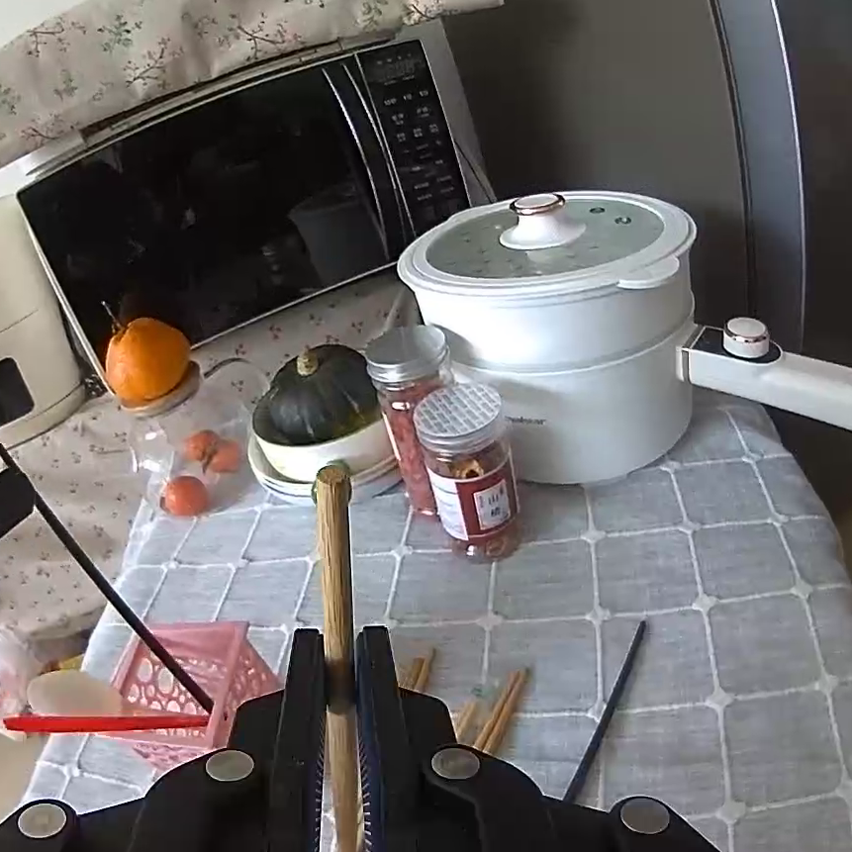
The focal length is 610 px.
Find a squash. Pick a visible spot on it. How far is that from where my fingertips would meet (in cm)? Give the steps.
Where the fingertips would meet: at (349, 658), depth: about 12.9 cm
Squash: at (320, 395), depth: about 49.5 cm
Forward = object depth - fingertip depth = 49.5 - 12.9 = 36.6 cm
Right of the fingertips: about -2.1 cm
Down from the fingertips: about -11.5 cm
Total distance = sqrt(forward^2 + right^2 + down^2) = sqrt(36.6^2 + (-2.1)^2 + (-11.5)^2) = 38.4 cm
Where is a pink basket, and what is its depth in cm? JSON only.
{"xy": [232, 658], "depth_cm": 30.2}
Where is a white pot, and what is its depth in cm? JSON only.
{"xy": [562, 301], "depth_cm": 34.0}
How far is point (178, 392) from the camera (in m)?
0.527
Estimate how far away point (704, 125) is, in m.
0.419
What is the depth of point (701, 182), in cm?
46.6
